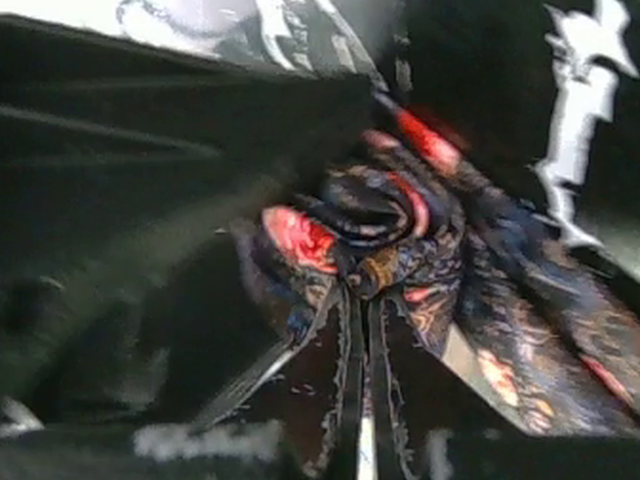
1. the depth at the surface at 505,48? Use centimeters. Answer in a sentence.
The surface at 505,48 is at a depth of 11.0 cm.
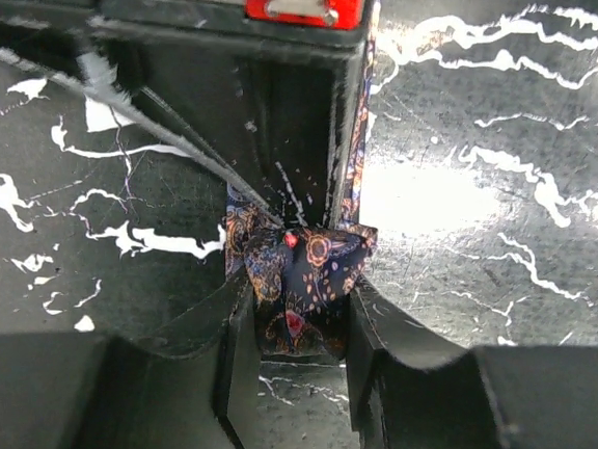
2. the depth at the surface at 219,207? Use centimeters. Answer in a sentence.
The surface at 219,207 is at a depth of 15.6 cm.
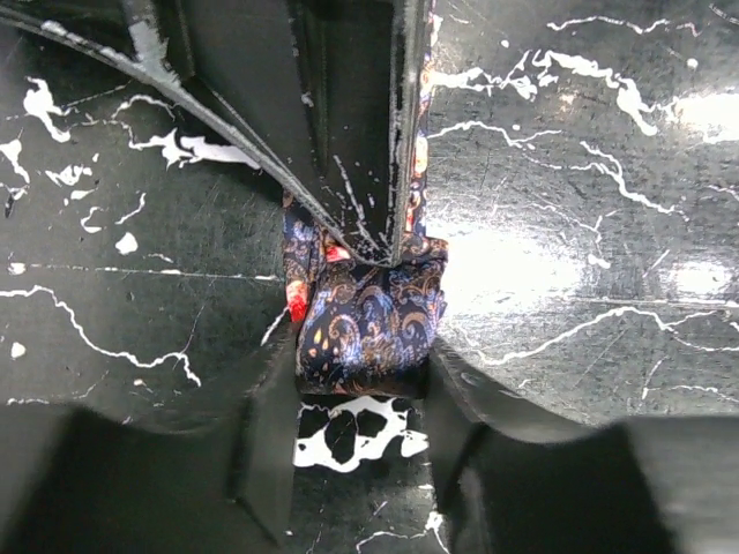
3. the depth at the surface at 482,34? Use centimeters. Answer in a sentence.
The surface at 482,34 is at a depth of 16.5 cm.
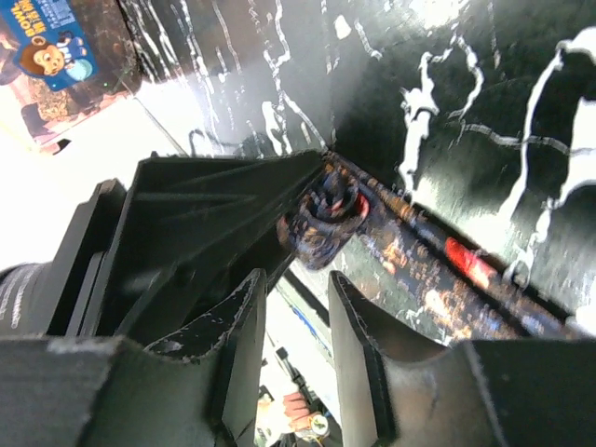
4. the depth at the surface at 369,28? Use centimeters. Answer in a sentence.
The surface at 369,28 is at a depth of 10.7 cm.
